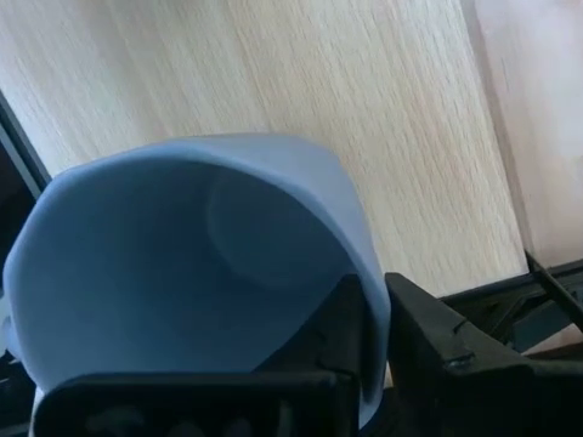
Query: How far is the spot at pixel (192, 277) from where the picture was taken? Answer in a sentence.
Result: The depth of the spot at pixel (192, 277) is 152 mm.
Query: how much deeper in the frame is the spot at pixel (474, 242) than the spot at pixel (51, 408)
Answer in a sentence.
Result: The distance from the camera to the spot at pixel (474, 242) exceeds that to the spot at pixel (51, 408) by 129 mm.
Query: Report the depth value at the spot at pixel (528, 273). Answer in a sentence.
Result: From the viewpoint of this photo, the spot at pixel (528, 273) is 168 mm away.
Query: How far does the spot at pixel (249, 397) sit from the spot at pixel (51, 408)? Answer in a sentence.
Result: In the real scene, the spot at pixel (51, 408) and the spot at pixel (249, 397) are separated by 19 mm, point to point.
